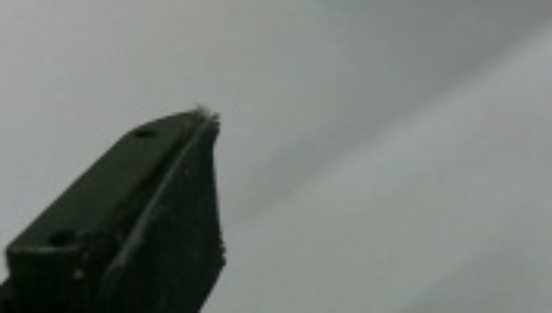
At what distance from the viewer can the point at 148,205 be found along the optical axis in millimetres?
79

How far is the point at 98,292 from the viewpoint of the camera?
0.069 meters

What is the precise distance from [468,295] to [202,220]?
65 mm

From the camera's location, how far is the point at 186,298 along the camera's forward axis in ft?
0.291

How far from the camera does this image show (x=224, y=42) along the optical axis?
0.645 feet

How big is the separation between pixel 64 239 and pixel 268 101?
0.111 m

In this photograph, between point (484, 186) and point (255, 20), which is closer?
point (484, 186)

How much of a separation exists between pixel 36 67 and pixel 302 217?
0.333 feet

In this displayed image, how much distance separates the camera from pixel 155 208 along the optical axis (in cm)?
8.0

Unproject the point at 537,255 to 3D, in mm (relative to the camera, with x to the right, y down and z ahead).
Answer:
(53, 20, 133)

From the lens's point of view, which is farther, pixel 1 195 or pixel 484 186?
pixel 1 195

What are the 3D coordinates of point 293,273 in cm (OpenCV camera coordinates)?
(0.4, 2.4, 14.7)

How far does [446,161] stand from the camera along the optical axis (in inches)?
6.00

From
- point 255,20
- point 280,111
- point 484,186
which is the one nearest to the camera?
point 484,186

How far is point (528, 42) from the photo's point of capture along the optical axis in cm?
16.6

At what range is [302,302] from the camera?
14.3 cm

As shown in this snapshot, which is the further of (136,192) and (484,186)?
(484,186)

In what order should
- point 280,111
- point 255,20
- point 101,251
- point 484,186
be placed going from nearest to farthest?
1. point 101,251
2. point 484,186
3. point 280,111
4. point 255,20

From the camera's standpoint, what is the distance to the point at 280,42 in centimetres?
19.0

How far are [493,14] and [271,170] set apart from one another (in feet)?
0.240

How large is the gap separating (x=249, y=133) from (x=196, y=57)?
35 mm

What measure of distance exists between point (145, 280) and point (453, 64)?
4.50 inches

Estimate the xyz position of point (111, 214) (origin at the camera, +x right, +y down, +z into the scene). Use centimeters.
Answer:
(-1.6, 0.6, 7.4)
